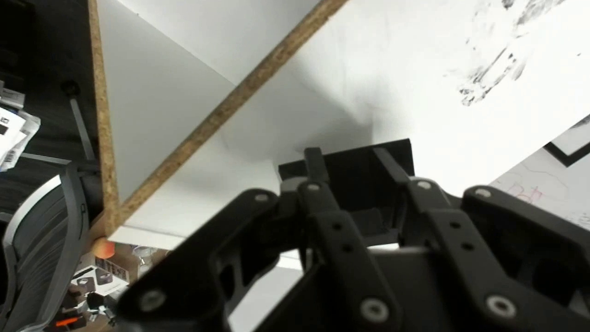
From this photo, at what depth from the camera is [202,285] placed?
0.271 ft

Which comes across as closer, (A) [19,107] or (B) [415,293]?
(B) [415,293]

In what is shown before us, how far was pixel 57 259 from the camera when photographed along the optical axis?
113.4 centimetres

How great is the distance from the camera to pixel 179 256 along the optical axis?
9.2cm

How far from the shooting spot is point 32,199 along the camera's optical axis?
133.7cm

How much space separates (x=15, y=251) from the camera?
1.410 metres

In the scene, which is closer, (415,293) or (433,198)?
(415,293)

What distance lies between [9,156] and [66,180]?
1.060 feet

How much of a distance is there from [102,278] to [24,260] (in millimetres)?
298

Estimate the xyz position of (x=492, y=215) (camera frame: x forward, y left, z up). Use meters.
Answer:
(0.117, -0.067, -0.017)

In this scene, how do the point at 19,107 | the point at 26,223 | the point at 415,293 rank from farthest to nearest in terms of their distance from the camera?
the point at 26,223, the point at 19,107, the point at 415,293

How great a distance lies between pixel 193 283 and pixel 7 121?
1129 mm

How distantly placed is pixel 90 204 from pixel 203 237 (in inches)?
56.90

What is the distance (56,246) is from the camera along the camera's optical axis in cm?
120.0

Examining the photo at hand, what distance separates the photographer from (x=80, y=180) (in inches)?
52.72

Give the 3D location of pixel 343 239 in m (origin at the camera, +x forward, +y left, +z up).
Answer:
(0.091, -0.013, -0.020)

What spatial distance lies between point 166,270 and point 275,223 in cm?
4.0

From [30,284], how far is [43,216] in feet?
0.887

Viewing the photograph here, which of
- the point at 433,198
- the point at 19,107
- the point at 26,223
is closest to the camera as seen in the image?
the point at 433,198

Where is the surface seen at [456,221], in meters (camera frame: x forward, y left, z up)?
(0.100, -0.047, -0.016)

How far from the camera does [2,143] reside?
946mm

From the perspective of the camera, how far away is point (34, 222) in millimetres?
1352
